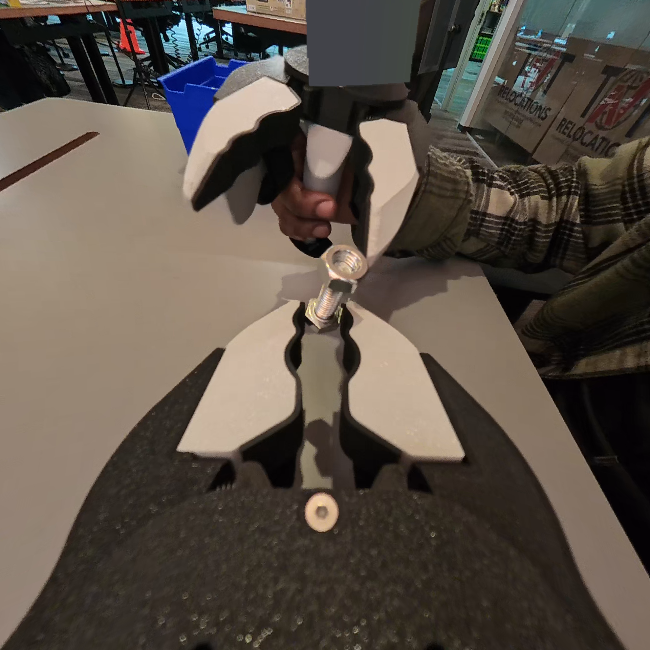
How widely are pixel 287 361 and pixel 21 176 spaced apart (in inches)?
19.50

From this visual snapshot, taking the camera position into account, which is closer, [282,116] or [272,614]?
[272,614]

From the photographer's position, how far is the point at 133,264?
0.268m

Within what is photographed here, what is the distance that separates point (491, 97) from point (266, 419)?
461.0cm

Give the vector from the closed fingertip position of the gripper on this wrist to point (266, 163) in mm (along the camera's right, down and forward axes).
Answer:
(-32, -83, 12)

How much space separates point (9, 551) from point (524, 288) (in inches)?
21.19

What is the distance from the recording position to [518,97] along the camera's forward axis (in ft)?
9.318

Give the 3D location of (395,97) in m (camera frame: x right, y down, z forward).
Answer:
(0.038, -0.124, 0.148)

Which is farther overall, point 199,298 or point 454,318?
point 454,318

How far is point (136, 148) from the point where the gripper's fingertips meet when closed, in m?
0.499

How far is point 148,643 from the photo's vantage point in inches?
1.42

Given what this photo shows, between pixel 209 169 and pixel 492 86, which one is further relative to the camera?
pixel 492 86

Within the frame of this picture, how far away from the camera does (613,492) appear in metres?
0.214

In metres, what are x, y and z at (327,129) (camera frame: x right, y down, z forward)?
(0.002, -0.116, 0.161)

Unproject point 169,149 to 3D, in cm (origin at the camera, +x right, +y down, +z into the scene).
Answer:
(-25.6, -29.0, 45.0)

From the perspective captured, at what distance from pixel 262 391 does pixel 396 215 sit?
88 mm

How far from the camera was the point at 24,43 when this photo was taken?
4.918 feet

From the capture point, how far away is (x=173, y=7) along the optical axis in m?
2.938

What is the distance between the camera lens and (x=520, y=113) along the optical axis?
279.0 cm

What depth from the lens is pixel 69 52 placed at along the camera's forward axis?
11.698 feet

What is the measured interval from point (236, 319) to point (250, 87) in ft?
0.524

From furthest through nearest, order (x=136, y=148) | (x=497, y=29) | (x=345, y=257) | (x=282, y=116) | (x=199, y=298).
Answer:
(x=497, y=29) → (x=136, y=148) → (x=199, y=298) → (x=282, y=116) → (x=345, y=257)

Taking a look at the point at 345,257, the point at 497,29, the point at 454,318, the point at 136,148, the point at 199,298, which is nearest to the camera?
the point at 345,257

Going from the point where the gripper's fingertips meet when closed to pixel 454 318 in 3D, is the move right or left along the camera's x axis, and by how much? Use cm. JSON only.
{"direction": "right", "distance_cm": 13.0}

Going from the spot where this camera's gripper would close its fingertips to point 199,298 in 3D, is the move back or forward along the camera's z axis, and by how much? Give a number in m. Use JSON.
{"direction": "forward", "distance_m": 0.107}

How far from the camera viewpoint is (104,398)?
0.605 ft

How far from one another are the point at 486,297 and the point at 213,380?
0.305m
